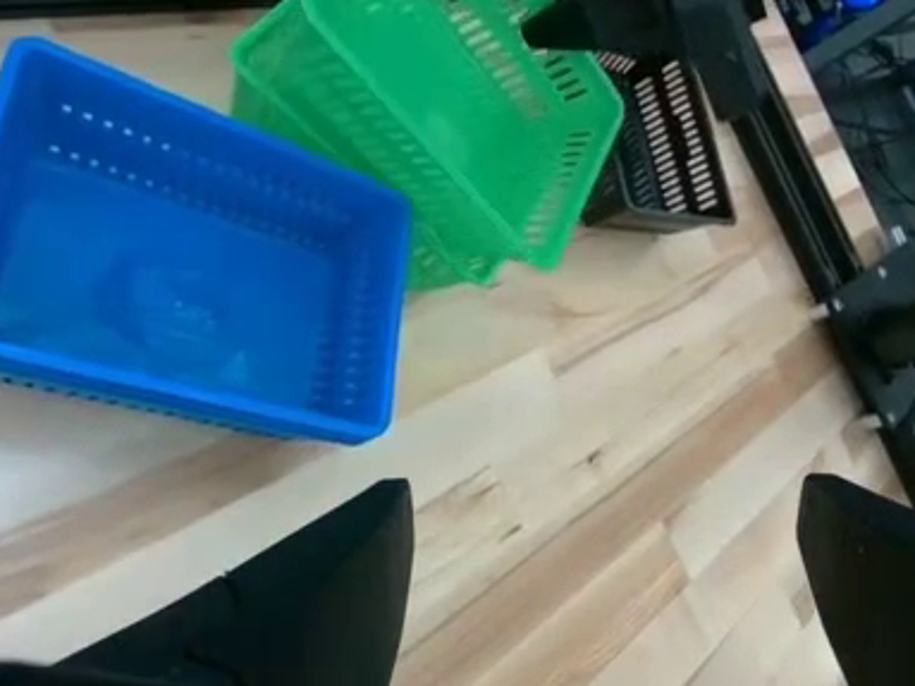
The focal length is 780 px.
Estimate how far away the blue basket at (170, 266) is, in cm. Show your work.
Actual span ≈ 11.5 cm
Edges: (136, 407), (238, 124)
Apparent span = √((238 - 136)² + (407 - 124)²) = 301 px
Depth = focal length · actual span / apparent span = 780 · 11.5 / 301 = 29.8 cm
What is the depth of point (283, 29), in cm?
30.6
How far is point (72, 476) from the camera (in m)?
0.299
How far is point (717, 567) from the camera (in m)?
0.519
